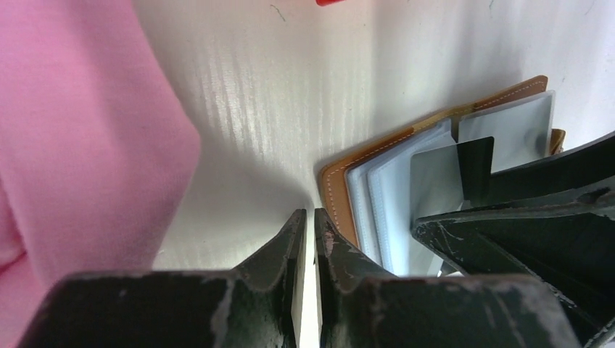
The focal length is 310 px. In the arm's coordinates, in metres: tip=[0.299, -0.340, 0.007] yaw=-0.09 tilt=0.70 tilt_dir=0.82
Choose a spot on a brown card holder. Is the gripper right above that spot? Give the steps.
Brown card holder: pixel (333, 188)
Where the gripper would land: (308, 213)
Error right in the picture ≈ 0.012 m
Error up in the picture ≈ 0.012 m
Picture right, in the arm's axes = (cos(yaw), sin(yaw)) = (cos(-0.09), sin(-0.09)) = (0.996, -0.090)
Picture up, in the arm's axes = (-sin(yaw), cos(yaw)) = (0.090, 0.996)
Move = error right × picture right + error up × picture up = 0.012 × (0.996, -0.090) + 0.012 × (0.090, 0.996) = (0.013, 0.011) m
Target = tip + move = (0.299, -0.340) + (0.013, 0.011) = (0.312, -0.329) m
Distance to move = √(0.013² + 0.011²) = 0.017 m
Lined up (within 0.02 m)? 0.017 < 0.02, so yes
